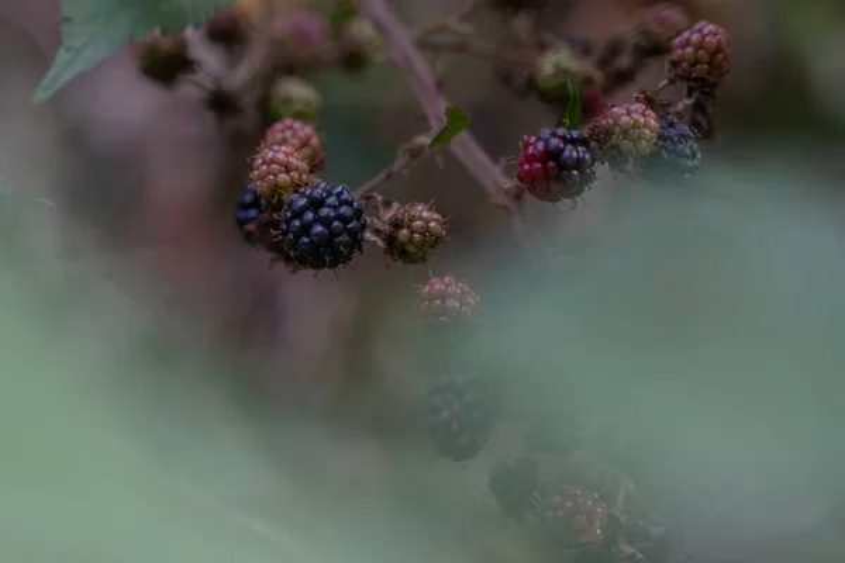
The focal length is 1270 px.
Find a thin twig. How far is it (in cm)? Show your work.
Pixel: (480, 48)
Edges: (420, 40), (535, 58)
Span in pixels = √((535 - 420)² + (58 - 40)²) = 116 px
Actual span ≈ 2.9 cm
Distance = focal length × actual span / span in pixels = 1270 × 2.9 / 116 = 31.8 cm
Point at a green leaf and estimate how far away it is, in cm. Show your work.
Pixel: (571, 104)
Edges: (569, 128), (572, 75)
Span in pixels = √((572 - 569)² + (128 - 75)²) = 53 px
Actual span ≈ 1.0 cm
Distance = focal length × actual span / span in pixels = 1270 × 1.0 / 53 = 24.0 cm
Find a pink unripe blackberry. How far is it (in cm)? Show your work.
Pixel: (700, 57)
Edges: (676, 80), (724, 30)
Span in pixels = √((724 - 676)² + (80 - 30)²) = 69 px
Actual span ≈ 1.5 cm
Distance = focal length × actual span / span in pixels = 1270 × 1.5 / 69 = 27.6 cm
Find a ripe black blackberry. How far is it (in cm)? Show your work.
Pixel: (461, 414)
Edges: (457, 460), (465, 375)
Span in pixels = √((465 - 457)² + (460 - 375)²) = 85 px
Actual span ≈ 1.7 cm
Distance = focal length × actual span / span in pixels = 1270 × 1.7 / 85 = 25.4 cm
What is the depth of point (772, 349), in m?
0.222
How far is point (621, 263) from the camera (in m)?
0.243
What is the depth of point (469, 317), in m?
0.249
